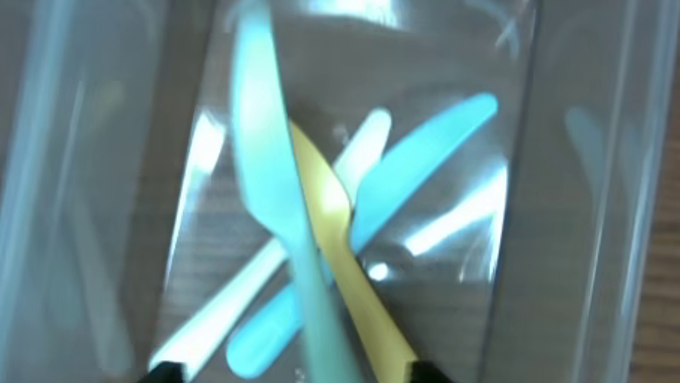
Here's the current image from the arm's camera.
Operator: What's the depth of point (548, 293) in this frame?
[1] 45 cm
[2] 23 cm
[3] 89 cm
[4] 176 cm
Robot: 2
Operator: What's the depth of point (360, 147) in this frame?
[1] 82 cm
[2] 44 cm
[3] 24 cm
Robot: 3
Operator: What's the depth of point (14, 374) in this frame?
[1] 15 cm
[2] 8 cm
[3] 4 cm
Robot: 1
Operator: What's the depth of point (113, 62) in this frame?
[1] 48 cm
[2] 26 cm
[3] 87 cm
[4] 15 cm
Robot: 2
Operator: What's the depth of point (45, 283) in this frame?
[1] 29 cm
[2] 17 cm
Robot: 2
